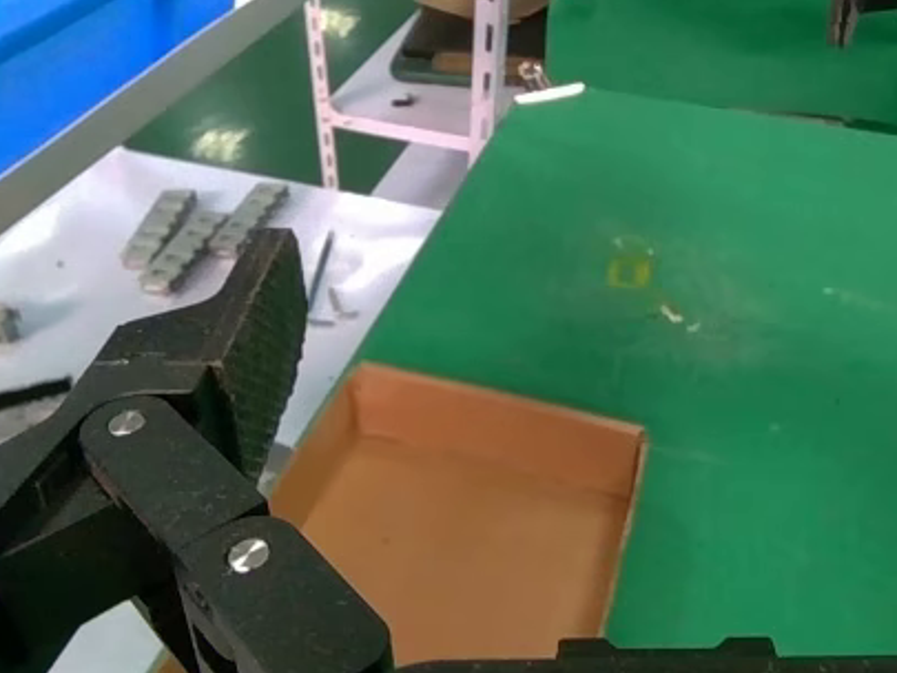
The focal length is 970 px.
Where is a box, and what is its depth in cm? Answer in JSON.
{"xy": [464, 514], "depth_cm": 55.5}
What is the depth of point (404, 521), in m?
0.549
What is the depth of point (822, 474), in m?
0.595
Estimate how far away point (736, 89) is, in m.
1.433
